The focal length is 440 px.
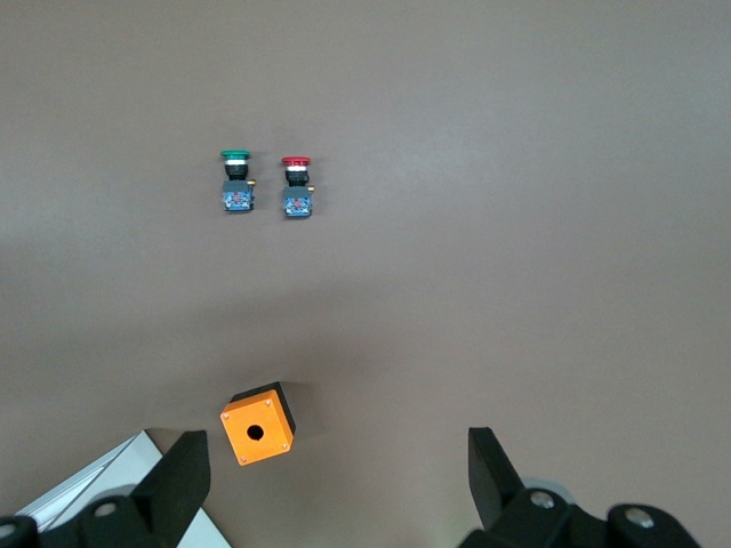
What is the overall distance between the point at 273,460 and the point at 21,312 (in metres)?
0.42

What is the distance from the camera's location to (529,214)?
2.022 feet

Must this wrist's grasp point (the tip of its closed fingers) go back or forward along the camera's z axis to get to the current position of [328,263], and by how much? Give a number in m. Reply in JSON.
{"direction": "forward", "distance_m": 0.457}

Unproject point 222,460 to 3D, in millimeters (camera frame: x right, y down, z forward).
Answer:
(-219, 277, 658)

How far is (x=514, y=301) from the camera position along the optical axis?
0.63m

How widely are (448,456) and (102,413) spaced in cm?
51.6

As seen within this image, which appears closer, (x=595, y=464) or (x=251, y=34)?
(x=251, y=34)

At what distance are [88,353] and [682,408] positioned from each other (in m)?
0.88

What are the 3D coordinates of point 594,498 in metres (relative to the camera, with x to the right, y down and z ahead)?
(0.351, 0.345, 0.679)

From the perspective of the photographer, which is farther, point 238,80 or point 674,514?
point 674,514

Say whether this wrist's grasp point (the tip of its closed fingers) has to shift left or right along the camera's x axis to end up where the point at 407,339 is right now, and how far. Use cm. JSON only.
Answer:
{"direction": "right", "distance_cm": 6.7}

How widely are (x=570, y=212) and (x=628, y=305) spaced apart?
0.535ft

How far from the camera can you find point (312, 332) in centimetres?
63.3

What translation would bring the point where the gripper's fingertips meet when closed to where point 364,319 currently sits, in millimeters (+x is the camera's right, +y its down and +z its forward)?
(6, 2, 469)

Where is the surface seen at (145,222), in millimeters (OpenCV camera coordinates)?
(-307, -74, 607)

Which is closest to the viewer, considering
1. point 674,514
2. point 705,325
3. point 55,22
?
point 55,22

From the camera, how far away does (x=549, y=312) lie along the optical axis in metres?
0.64

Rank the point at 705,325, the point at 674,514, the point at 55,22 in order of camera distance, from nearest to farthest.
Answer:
the point at 55,22, the point at 705,325, the point at 674,514

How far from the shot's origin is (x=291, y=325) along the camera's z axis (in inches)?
24.87

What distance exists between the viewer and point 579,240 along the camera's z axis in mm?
623

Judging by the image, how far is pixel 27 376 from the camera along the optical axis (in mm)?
632

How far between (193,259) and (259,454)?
0.926ft

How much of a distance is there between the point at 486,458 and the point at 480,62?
58.2 cm

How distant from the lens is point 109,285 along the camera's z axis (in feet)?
2.02

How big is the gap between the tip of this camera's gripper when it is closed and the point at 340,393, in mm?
497

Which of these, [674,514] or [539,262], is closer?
[539,262]

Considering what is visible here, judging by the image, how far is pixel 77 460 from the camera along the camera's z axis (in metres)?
0.65
